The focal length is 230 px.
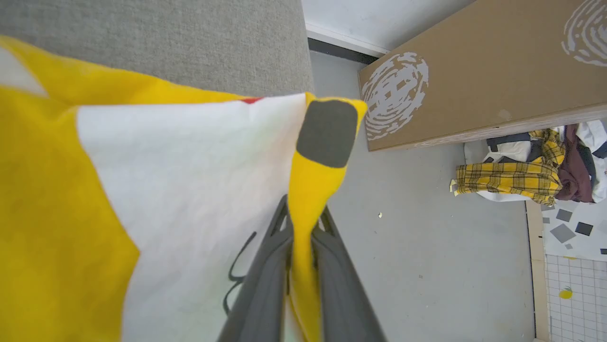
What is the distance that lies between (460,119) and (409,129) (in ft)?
0.361

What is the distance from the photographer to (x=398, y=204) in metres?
0.665

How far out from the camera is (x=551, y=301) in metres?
1.036

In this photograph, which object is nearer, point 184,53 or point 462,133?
point 184,53

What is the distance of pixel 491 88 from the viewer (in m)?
0.399

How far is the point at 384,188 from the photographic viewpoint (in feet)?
2.120

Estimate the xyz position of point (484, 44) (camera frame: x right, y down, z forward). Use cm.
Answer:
(32.5, -22.4, 40.1)

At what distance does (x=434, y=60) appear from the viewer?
1.595ft

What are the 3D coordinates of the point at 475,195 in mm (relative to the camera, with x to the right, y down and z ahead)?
(651, 95, 863)

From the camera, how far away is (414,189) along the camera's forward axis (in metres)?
0.704

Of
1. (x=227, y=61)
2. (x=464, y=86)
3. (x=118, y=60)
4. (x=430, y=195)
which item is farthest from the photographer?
(x=430, y=195)

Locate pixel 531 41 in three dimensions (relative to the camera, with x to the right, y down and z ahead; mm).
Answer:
(352, -199, 338)

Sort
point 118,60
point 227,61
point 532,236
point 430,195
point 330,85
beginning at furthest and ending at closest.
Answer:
point 532,236 > point 430,195 > point 330,85 > point 227,61 > point 118,60

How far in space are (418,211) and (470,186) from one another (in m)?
0.245

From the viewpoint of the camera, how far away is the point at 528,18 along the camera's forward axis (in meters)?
0.336

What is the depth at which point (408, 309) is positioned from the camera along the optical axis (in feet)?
2.135

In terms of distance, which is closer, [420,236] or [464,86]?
[464,86]

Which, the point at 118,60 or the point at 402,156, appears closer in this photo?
the point at 118,60

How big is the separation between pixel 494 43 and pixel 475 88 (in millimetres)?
76

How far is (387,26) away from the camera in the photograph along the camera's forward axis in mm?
543

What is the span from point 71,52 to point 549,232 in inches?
63.36

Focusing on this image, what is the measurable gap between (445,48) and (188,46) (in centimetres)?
52.5

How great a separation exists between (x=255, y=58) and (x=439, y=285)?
0.857 meters
